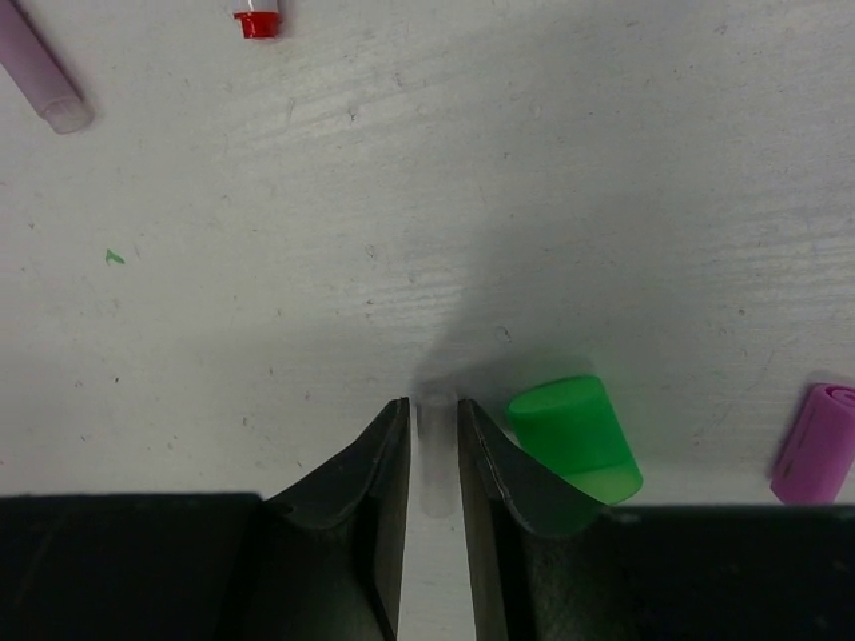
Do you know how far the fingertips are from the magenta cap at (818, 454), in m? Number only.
0.094
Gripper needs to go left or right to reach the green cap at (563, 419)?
right
